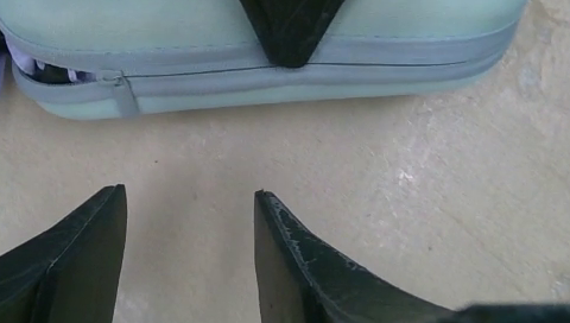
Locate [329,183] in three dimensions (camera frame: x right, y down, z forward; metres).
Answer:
(0.018, 0.009, 0.219)

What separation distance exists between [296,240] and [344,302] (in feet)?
0.100

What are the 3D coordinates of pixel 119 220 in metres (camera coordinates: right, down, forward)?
(-0.046, 0.016, 0.138)

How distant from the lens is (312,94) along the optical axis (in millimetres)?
184

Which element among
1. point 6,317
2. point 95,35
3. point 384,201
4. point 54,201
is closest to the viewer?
point 6,317

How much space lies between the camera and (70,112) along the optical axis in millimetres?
172

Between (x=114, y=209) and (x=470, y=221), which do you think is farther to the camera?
(x=470, y=221)

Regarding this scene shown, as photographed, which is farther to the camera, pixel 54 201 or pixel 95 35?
pixel 54 201

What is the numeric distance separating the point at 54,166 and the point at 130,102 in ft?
0.180

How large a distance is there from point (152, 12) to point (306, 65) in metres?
0.054

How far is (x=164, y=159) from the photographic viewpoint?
209mm

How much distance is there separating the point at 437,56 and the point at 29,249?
0.137 metres

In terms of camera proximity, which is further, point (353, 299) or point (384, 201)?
point (384, 201)

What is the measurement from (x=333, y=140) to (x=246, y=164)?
38 millimetres

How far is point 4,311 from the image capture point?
0.063 metres

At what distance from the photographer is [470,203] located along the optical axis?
229 millimetres

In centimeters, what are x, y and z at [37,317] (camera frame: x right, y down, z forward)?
(-3.7, 2.3, 7.4)

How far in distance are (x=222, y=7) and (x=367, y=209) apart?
0.111 meters

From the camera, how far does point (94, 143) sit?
204 millimetres

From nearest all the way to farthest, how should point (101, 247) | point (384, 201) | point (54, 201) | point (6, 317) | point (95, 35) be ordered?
1. point (6, 317)
2. point (101, 247)
3. point (95, 35)
4. point (54, 201)
5. point (384, 201)

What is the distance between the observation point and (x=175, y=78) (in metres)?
0.163

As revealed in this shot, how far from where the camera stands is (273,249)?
0.107m

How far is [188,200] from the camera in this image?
210mm
